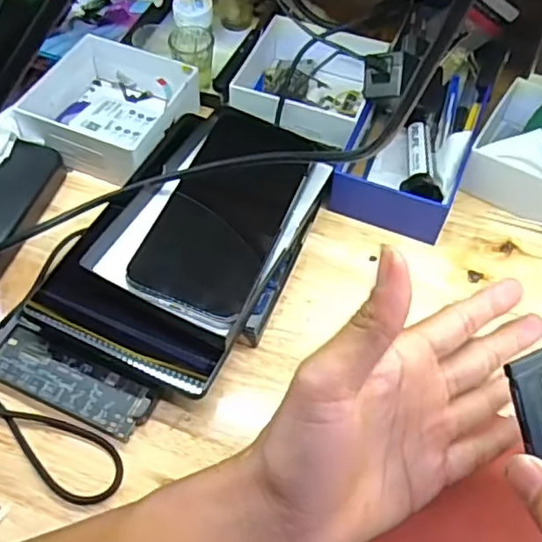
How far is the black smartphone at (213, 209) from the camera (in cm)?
41.3
